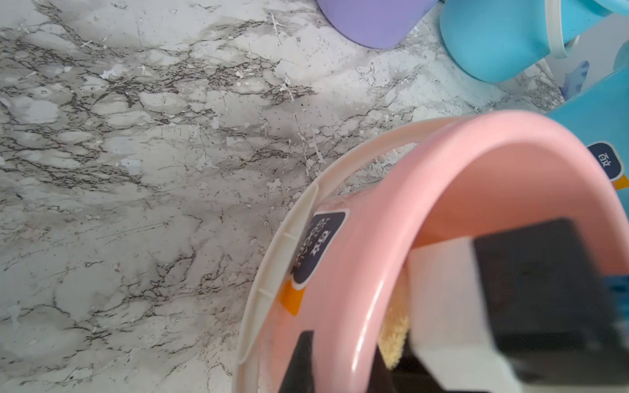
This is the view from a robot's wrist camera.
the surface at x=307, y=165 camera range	12.4 inches.
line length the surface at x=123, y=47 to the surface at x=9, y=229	6.9 inches.
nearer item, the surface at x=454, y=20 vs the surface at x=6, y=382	The surface at x=6, y=382.
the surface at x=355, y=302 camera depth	2.6 inches.
